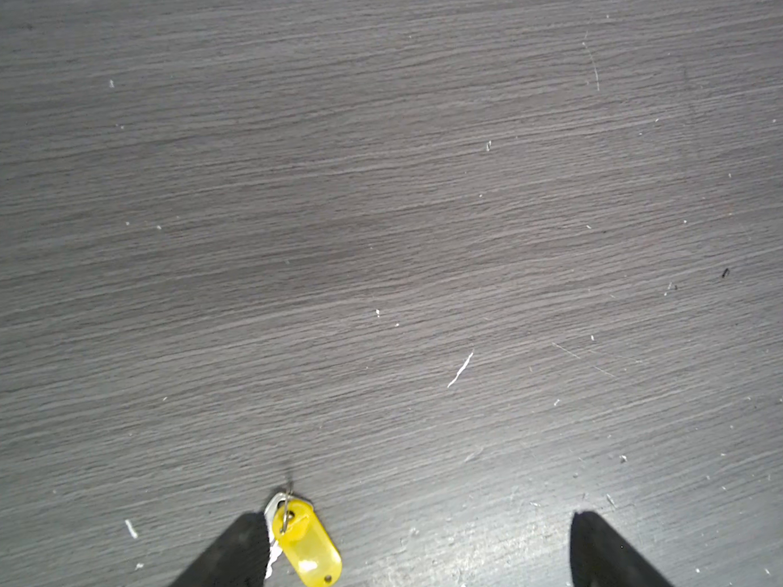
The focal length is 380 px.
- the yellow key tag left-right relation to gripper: left
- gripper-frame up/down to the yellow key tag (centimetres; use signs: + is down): 10.2
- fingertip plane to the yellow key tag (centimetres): 7.0
